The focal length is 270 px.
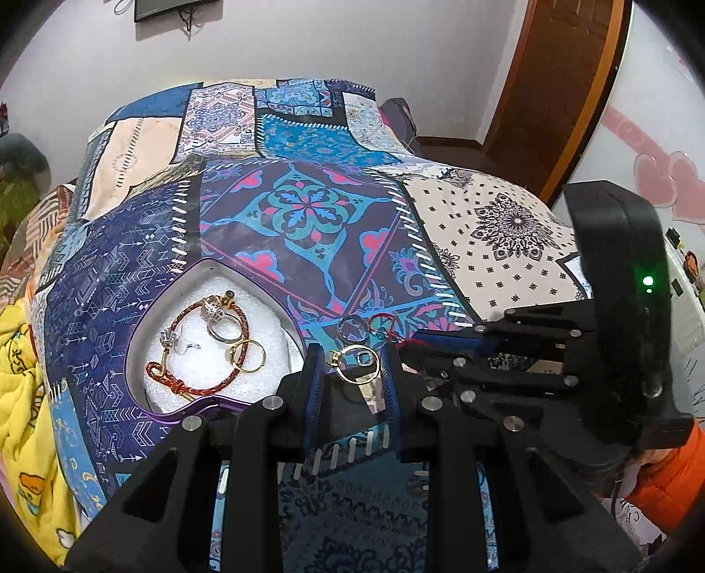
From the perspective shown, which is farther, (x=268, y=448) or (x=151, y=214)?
(x=151, y=214)

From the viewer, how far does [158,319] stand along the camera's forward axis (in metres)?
0.124

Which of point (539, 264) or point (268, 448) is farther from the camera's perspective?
point (539, 264)

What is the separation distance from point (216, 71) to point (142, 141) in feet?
2.953

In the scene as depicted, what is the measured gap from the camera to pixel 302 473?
0.113m

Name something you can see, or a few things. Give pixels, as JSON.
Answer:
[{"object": "gold ring", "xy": [357, 368]}, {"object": "braided bracelet", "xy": [193, 384]}]

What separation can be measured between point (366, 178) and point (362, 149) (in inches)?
11.77

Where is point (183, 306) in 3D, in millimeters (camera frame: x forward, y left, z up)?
(137, 100, -13)

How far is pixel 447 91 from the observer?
1442 mm

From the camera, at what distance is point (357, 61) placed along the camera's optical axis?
1.106 m

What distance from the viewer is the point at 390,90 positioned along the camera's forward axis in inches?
52.14

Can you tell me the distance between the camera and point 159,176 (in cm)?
32.9

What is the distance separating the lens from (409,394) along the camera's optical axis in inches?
3.40

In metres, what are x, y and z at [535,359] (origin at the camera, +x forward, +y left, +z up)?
(0.169, -0.140, -0.058)

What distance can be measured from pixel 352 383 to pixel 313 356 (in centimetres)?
5.8

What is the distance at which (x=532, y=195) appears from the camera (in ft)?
1.087

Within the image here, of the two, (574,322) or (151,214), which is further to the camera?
(151,214)

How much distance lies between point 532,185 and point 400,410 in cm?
203.7
